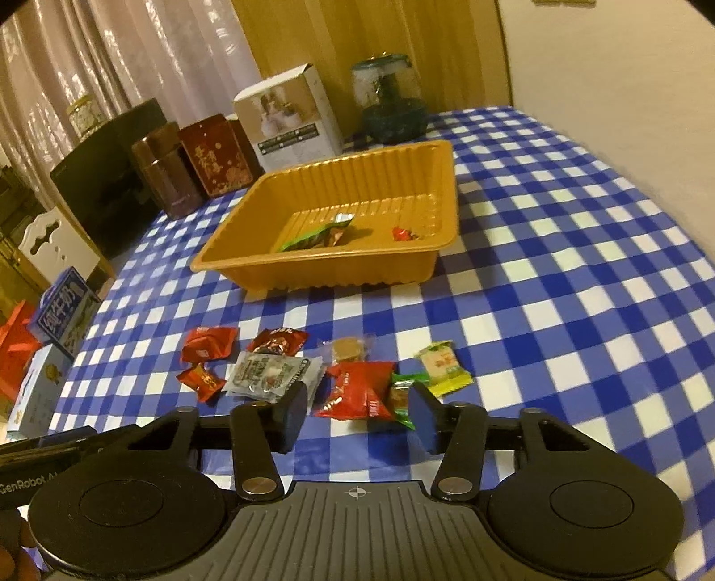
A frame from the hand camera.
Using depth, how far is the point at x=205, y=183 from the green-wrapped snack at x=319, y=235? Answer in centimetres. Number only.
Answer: 39.6
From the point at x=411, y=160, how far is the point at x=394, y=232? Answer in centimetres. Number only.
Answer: 11.9
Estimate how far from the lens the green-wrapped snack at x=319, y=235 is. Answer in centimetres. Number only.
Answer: 36.4
